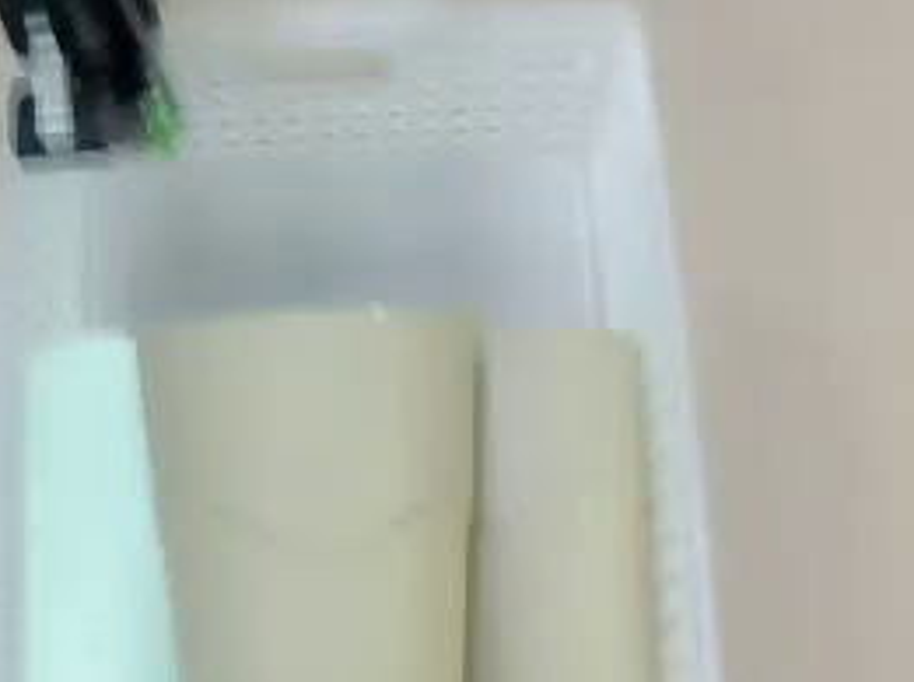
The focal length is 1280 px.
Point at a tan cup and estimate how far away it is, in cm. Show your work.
Pixel: (313, 431)
Endpoints: (180, 638), (464, 638)
Span in pixels = 464 - 180 = 284 px
Actual span ≈ 6.7 cm
Depth = focal length · actual span / span in pixels = 1280 · 6.7 / 284 = 30.2 cm
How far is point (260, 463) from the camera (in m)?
0.28
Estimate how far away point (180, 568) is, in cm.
30.0
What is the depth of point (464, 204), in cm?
47.0
